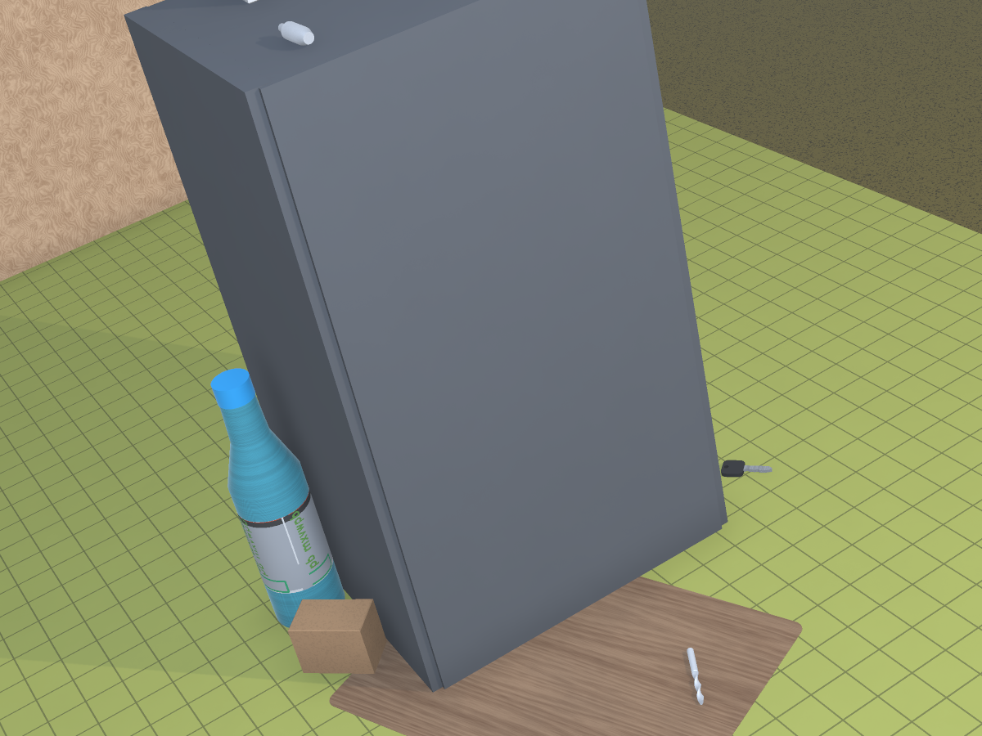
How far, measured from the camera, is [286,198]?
0.948 meters

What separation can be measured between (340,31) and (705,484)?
487 mm

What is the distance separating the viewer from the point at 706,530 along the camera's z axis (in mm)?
1255

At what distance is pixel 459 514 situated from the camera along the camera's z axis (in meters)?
1.114

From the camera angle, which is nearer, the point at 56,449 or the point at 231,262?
the point at 231,262

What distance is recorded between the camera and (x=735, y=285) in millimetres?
1575

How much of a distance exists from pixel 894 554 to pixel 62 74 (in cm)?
119.9

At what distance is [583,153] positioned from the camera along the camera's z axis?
1.045m

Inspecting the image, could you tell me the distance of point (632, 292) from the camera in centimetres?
111.6

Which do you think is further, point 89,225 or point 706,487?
point 89,225

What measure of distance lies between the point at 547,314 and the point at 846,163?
2.095m

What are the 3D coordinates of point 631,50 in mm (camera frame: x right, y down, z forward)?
(94, -214, 1032)

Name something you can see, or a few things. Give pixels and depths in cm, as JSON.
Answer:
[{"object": "box", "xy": [337, 636], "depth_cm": 118.8}]

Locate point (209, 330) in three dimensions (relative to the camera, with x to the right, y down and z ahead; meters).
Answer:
(-0.316, -0.042, 1.724)

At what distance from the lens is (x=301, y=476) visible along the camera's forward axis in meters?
1.213

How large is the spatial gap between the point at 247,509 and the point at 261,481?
2.9 cm

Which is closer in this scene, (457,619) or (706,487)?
(457,619)

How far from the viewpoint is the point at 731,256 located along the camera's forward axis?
1.625m
